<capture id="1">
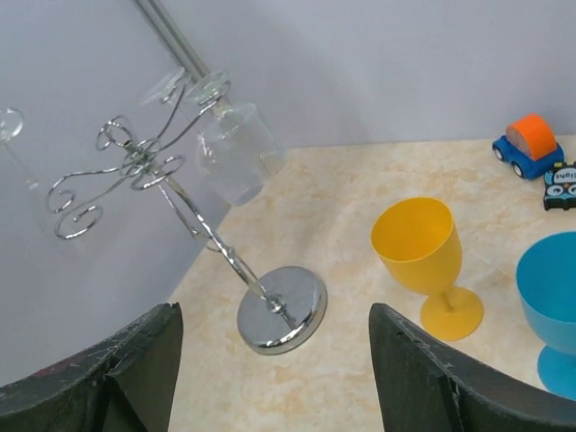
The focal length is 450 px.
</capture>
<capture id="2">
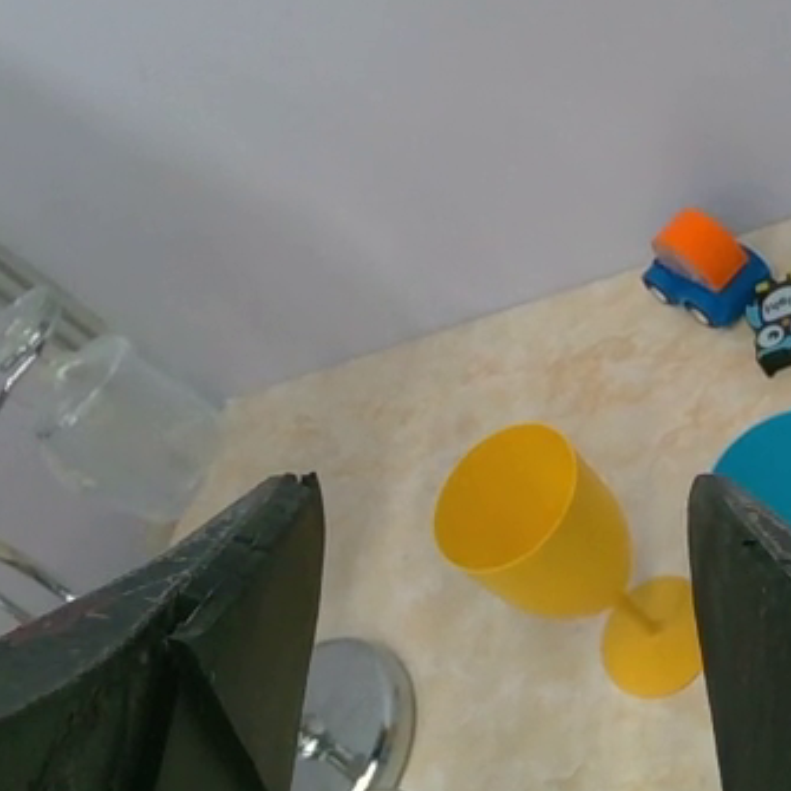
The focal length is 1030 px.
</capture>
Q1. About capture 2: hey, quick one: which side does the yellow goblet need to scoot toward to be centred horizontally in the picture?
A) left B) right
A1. A) left

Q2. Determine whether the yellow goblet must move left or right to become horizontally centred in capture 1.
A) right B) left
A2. B) left

